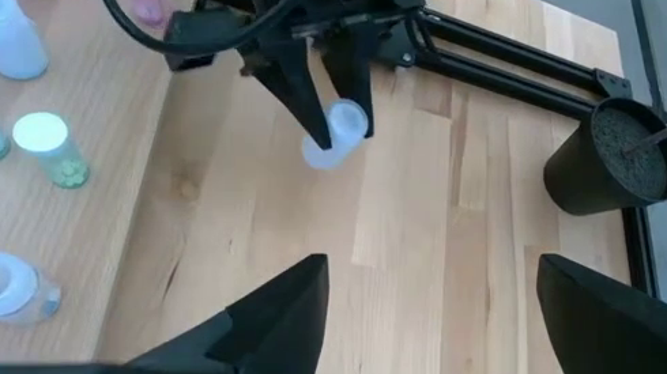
Relative to the end effector, the bottle at (3, 291) falls on the left.
From the hand's current position, the plant pot at (591, 187) is to the right.
Along where the gripper points, the separation between its tips and the plant pot at (591, 187) is 0.340 m.
